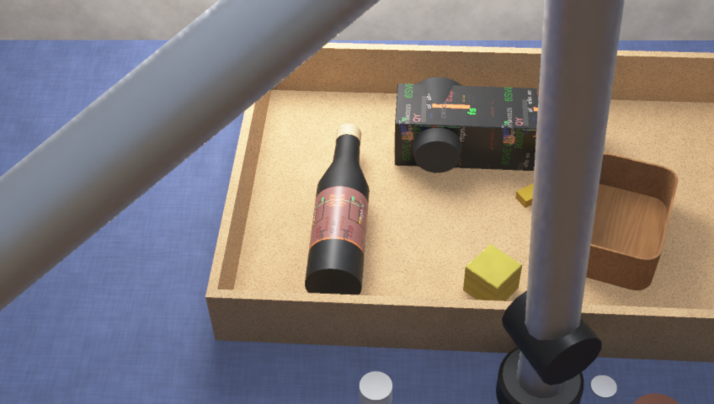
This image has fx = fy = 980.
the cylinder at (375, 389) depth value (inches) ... 37.3
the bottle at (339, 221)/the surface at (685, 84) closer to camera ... bottle at (339, 221)
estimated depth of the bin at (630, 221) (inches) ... 43.5
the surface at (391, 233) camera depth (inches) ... 43.5
